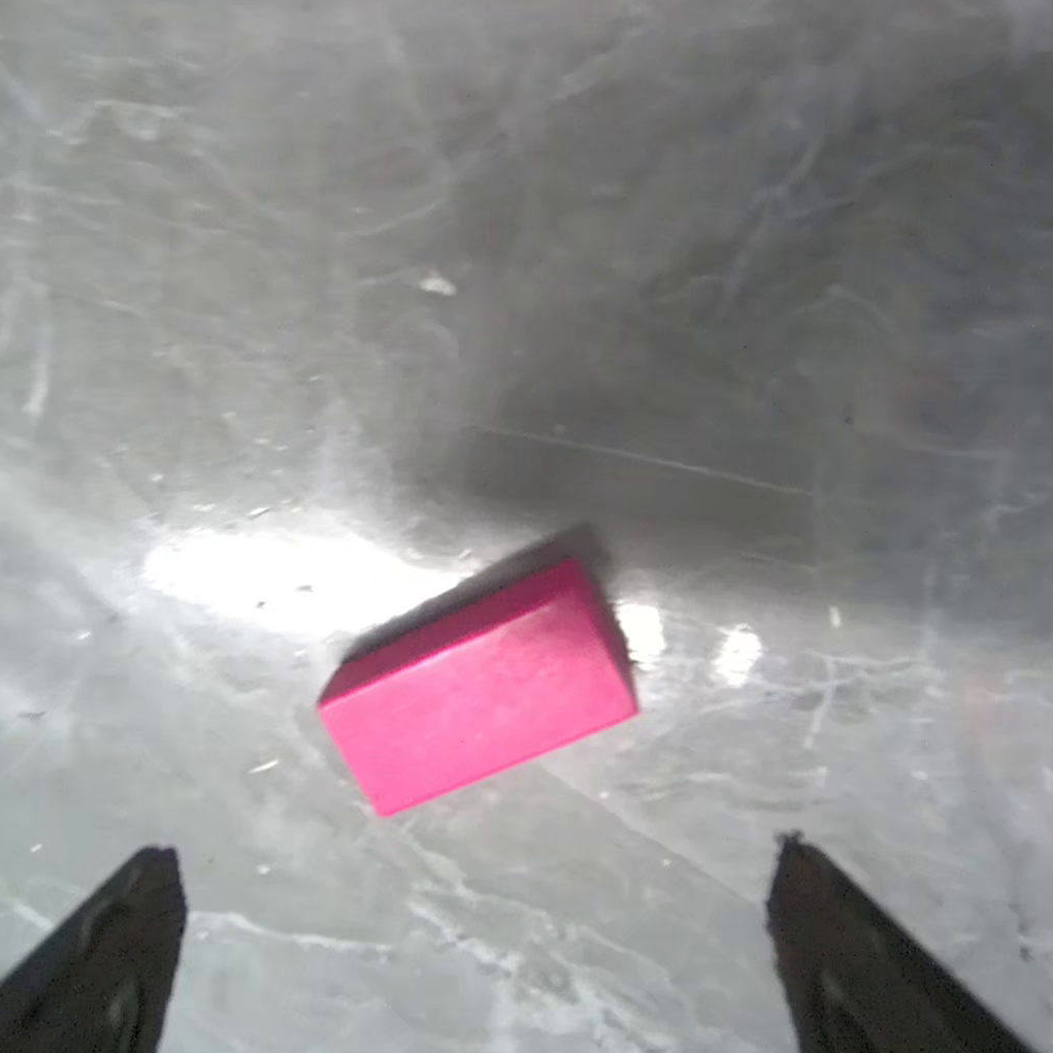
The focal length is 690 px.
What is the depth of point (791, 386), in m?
0.127
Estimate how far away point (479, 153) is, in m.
0.124
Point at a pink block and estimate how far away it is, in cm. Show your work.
Location: (503, 680)
Edges: (445, 617), (510, 766)
Span in pixels = sqrt((510 - 445)^2 + (766 - 617)^2) = 163 px
Physical span ≈ 3.1 cm
Depth = focal length * physical span / span in pixels = 690 * 3.1 / 163 = 13.1 cm
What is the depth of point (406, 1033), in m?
0.182
